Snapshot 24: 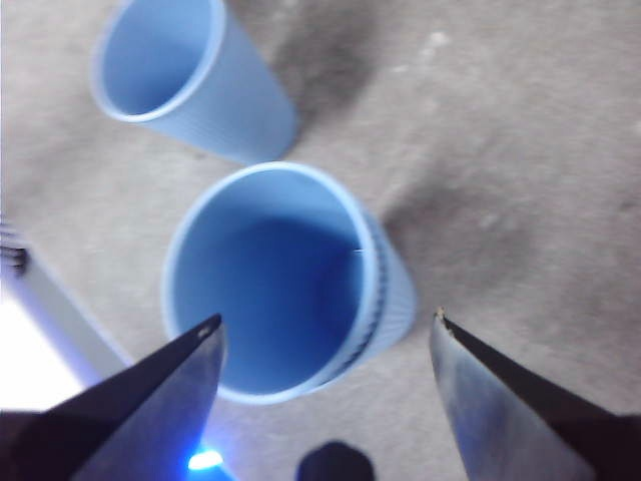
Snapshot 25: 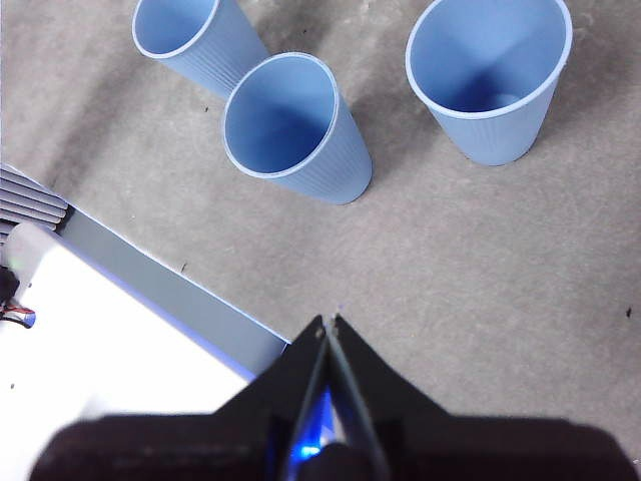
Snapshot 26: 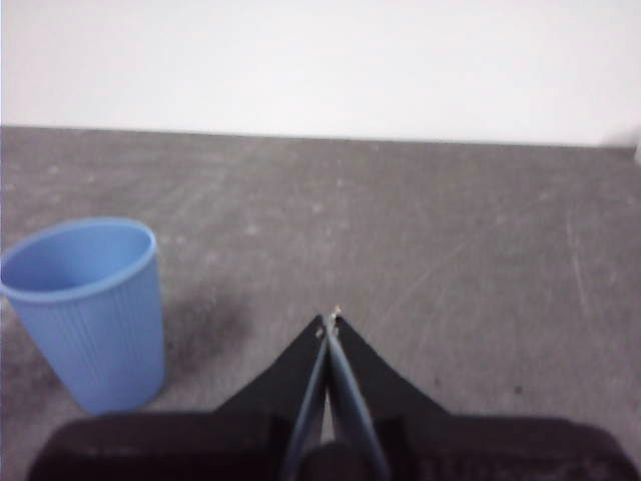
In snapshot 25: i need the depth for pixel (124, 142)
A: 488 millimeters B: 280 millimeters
A: 488 millimeters
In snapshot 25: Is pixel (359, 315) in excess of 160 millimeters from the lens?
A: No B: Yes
B: Yes
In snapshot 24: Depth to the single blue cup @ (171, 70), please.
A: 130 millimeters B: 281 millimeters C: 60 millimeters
B: 281 millimeters
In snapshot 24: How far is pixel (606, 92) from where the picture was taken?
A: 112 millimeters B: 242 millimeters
B: 242 millimeters
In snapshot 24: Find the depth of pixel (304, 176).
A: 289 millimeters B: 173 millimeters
B: 173 millimeters
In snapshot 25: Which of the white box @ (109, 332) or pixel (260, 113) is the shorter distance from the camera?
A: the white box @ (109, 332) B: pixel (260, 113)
B: pixel (260, 113)
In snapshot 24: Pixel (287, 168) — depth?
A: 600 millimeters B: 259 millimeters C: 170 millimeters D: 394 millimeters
C: 170 millimeters
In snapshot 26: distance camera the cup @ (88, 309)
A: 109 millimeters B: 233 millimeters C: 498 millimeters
B: 233 millimeters
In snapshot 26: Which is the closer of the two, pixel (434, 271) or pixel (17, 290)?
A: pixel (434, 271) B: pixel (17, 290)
B: pixel (17, 290)
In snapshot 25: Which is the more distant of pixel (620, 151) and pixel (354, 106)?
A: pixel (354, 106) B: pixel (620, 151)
A: pixel (354, 106)
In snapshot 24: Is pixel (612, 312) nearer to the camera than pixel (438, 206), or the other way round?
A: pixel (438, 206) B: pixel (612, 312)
B: pixel (612, 312)
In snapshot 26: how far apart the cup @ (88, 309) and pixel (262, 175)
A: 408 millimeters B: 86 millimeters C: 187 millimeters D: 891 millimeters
A: 408 millimeters
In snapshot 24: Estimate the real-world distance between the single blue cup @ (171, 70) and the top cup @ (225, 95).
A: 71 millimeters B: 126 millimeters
A: 71 millimeters
